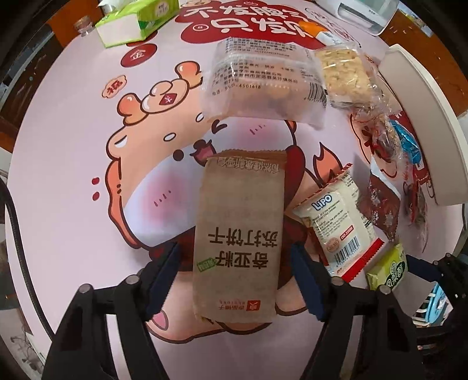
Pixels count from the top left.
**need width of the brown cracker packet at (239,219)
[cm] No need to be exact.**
6 cm

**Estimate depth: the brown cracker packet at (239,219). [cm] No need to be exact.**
12 cm

